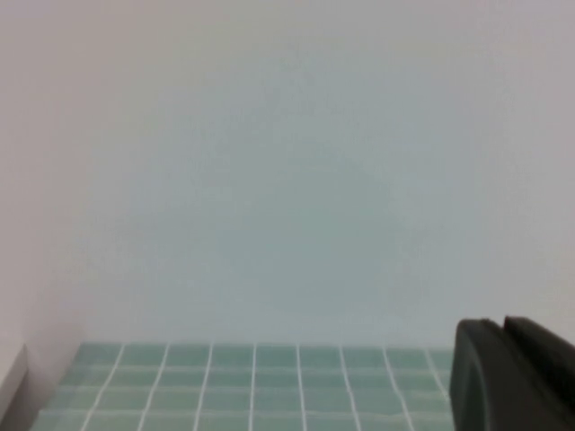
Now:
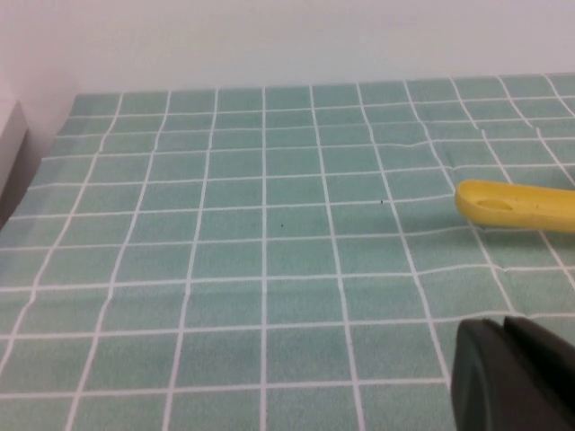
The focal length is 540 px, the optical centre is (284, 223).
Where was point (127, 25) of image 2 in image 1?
[139, 287]
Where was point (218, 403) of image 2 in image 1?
out of view
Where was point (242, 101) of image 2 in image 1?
[233, 358]
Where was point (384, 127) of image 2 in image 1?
[364, 396]
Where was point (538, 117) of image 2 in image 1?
hidden
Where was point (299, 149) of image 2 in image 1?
[284, 415]
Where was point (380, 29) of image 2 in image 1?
[360, 301]
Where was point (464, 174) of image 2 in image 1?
out of view
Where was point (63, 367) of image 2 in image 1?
out of view
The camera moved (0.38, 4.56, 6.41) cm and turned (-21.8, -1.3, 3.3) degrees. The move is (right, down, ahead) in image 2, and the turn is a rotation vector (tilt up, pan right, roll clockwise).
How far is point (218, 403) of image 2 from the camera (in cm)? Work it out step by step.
In image 1: out of view, so can't triangulate
Estimated depth ~ 29.5 cm
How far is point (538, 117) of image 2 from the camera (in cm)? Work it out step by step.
In image 1: hidden, so can't triangulate
Estimated depth ~ 53.7 cm
